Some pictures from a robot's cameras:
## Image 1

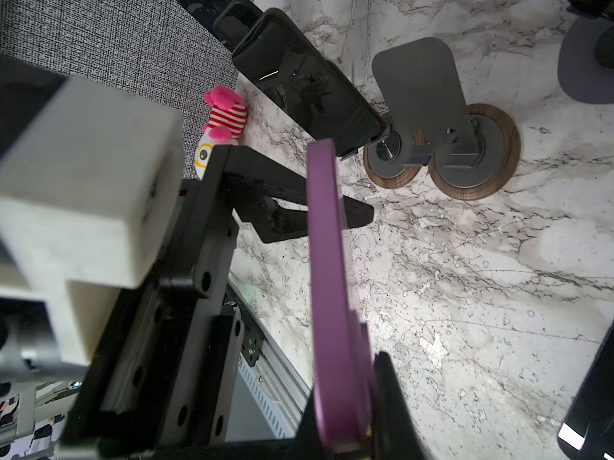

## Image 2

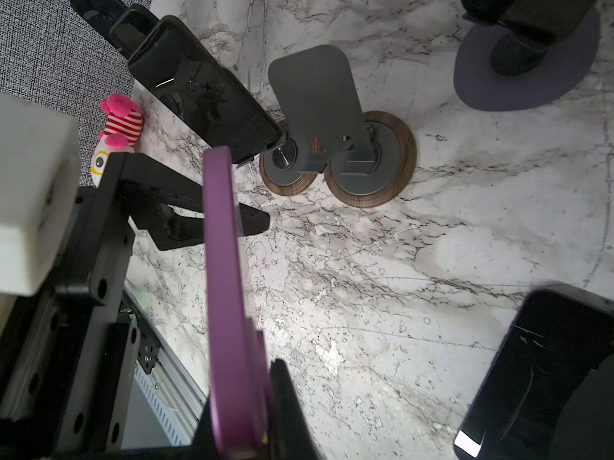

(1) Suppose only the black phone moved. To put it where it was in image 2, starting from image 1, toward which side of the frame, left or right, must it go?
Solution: left
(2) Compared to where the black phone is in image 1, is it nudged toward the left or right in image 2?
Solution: left
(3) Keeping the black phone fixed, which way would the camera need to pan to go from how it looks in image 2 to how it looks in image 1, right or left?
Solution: left
